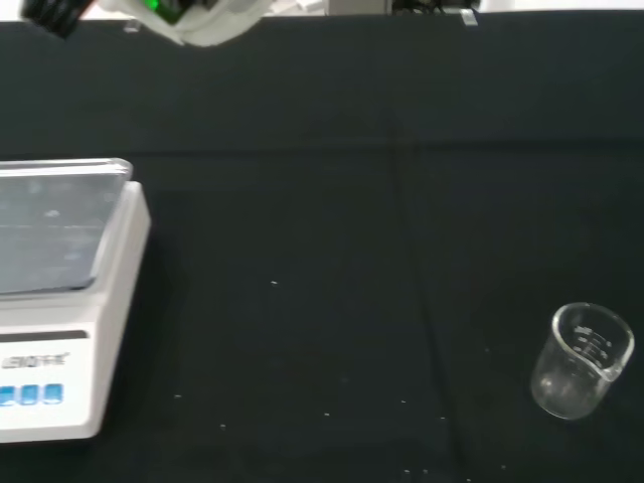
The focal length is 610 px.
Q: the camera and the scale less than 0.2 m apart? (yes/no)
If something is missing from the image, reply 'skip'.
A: no
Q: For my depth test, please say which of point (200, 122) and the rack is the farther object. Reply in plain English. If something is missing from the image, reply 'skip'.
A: skip
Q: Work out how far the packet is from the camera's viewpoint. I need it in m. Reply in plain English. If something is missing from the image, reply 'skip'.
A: skip
